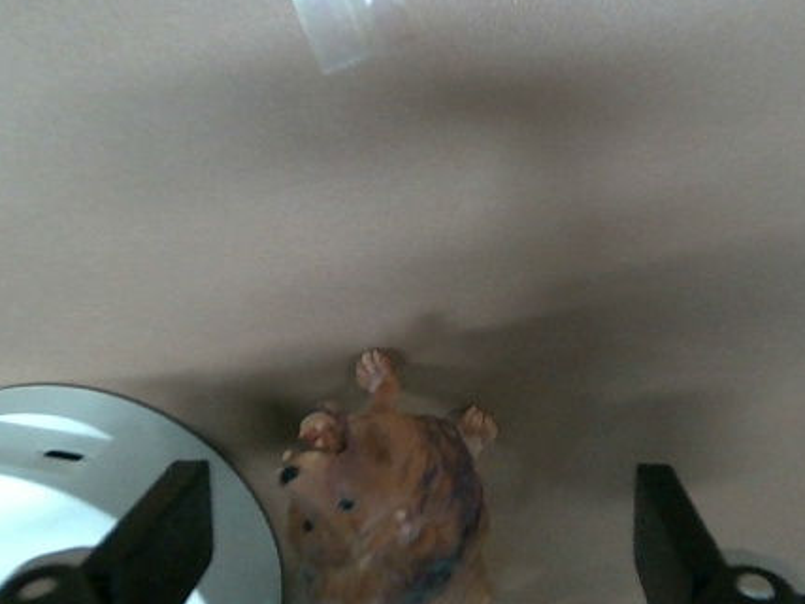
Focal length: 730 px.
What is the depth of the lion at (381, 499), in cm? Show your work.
Actual size ~ 3.6 cm
Edges: (285, 500), (485, 498)
Size in pixels = sqrt((485 - 285)**2 + (500 - 498)**2) = 200 px
Depth = focal length * actual size / size in pixels = 730 * 3.6 / 200 = 13.1 cm
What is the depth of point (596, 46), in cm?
16.3
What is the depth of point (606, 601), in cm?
20.4
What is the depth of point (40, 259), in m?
0.181
